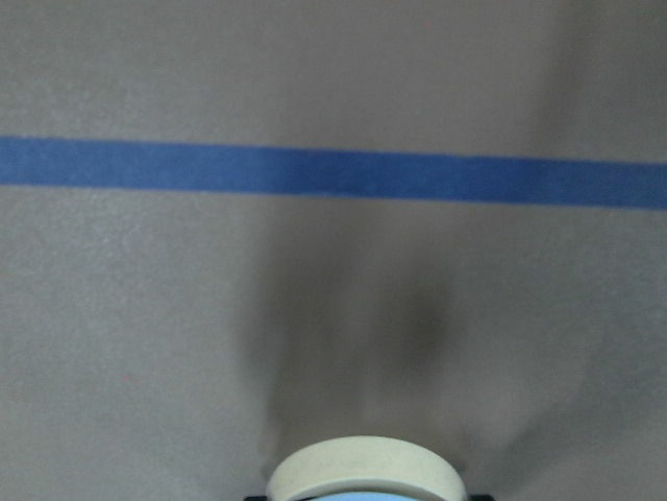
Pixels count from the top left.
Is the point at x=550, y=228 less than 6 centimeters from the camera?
No.
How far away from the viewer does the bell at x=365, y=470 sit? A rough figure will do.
13 centimeters.
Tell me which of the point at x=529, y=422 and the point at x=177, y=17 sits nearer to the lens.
The point at x=177, y=17.
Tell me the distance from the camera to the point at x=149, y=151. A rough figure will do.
11 centimeters.
